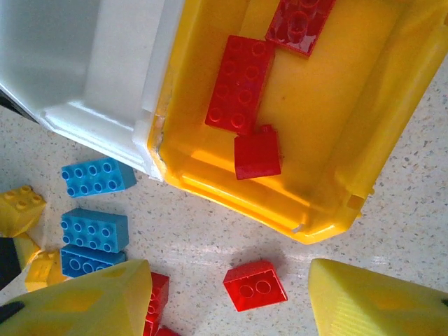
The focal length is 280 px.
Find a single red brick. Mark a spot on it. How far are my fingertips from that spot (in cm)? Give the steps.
Where the fingertips would meet: pixel (229, 272), depth: about 9.3 cm
Single red brick: pixel (255, 284), depth: about 23.1 cm
Ahead = object depth - fingertip depth = 23.1 - 9.3 = 13.8 cm
Right of the fingertips: about 2.5 cm
Down from the fingertips: about 6.2 cm
Total distance = sqrt(ahead^2 + right^2 + down^2) = sqrt(13.8^2 + 2.5^2 + 6.2^2) = 15.3 cm
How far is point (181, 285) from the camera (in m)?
0.279
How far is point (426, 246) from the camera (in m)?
0.209
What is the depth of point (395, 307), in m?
0.067
